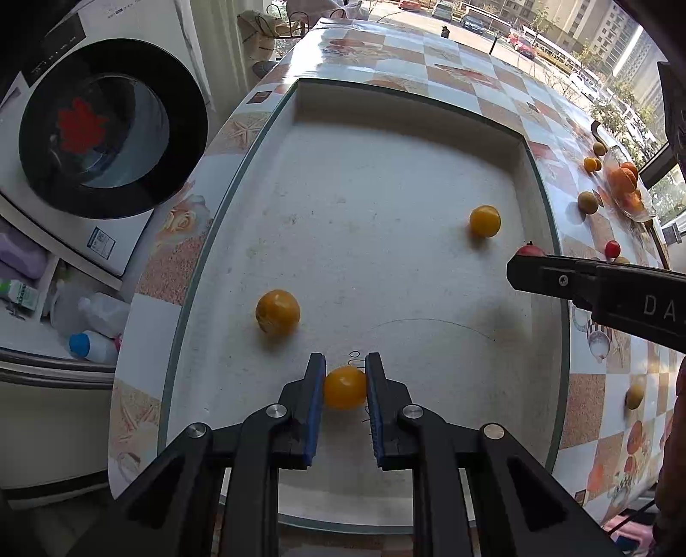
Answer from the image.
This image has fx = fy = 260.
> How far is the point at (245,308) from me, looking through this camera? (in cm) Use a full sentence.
From the lens, the point at (245,308) is about 14.2 centimetres away.
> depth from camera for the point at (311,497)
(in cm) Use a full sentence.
The estimated depth of the point at (311,497) from the camera is 11.2 centimetres.
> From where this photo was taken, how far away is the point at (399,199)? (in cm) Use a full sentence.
Looking through the camera, the point at (399,199) is about 17.0 centimetres away.
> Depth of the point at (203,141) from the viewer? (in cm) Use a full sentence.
The image puts the point at (203,141) at a depth of 41.1 centimetres.
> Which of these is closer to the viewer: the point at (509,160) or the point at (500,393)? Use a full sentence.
Between the point at (509,160) and the point at (500,393), the one that comes first in depth is the point at (500,393).
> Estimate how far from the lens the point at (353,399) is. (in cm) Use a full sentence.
The camera depth at the point at (353,399) is 10.9 centimetres.
